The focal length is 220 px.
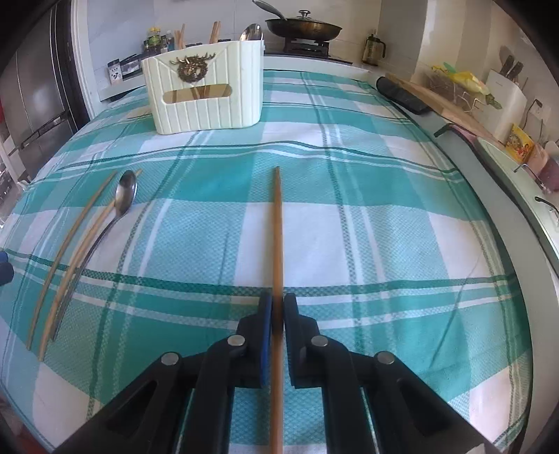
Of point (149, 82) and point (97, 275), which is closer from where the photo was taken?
point (97, 275)

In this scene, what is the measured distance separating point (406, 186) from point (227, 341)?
0.228 meters

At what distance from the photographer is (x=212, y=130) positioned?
0.257 meters

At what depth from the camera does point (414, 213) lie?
17.7 cm

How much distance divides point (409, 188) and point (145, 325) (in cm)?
27.0

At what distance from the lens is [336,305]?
0.415 ft

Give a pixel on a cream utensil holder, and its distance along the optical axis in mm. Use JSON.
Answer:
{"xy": [206, 94], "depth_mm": 212}

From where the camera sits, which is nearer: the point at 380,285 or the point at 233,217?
the point at 380,285

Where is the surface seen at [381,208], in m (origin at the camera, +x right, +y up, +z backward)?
(0.097, 0.031, -0.179)

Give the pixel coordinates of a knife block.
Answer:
(506, 91)

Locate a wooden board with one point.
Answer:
(436, 101)

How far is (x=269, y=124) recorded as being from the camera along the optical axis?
0.269 meters

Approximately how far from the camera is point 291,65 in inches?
19.79

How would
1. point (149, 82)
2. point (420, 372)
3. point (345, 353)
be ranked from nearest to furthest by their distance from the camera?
point (345, 353), point (420, 372), point (149, 82)

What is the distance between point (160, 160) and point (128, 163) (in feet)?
0.176

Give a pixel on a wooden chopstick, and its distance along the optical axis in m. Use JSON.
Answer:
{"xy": [277, 227], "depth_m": 0.156}

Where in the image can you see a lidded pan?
(302,26)

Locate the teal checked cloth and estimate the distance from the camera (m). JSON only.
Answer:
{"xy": [367, 227], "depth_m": 0.165}

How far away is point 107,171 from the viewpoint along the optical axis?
207 millimetres

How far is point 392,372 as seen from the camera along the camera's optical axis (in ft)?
0.179

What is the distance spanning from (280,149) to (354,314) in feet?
0.589

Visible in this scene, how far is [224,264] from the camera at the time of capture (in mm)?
141

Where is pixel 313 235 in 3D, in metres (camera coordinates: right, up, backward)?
(0.028, 0.004, -0.158)
